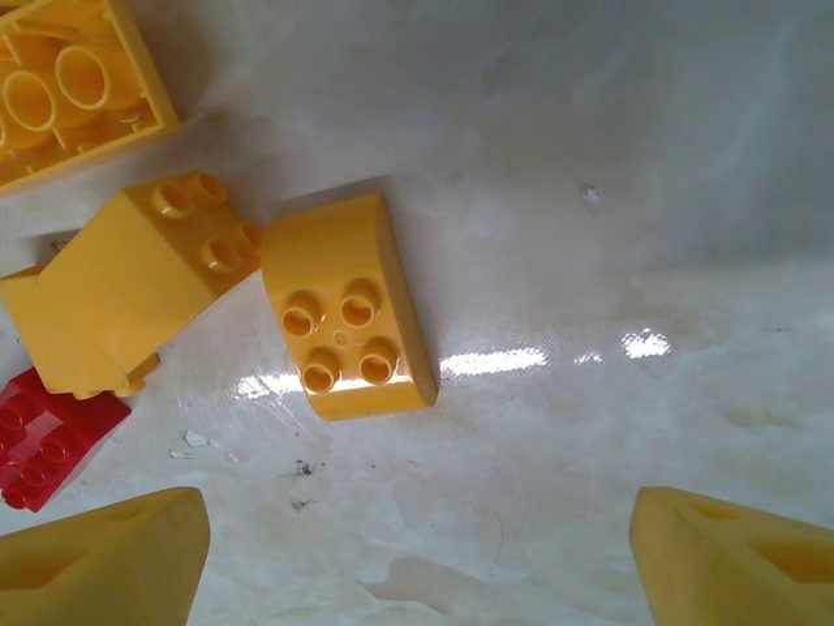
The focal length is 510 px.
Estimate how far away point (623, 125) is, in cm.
11.9
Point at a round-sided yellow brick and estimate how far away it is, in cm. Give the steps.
Location: (345, 327)
Edges: (315, 207), (372, 413)
Size in the image = √((372 − 315)² + (413 − 207)²) = 214 px
Actual size ≈ 5.7 cm
Depth = focal length × actual size / size in the image = 510 × 5.7 / 214 = 13.6 cm
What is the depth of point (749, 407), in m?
0.142
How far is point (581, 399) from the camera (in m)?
0.149
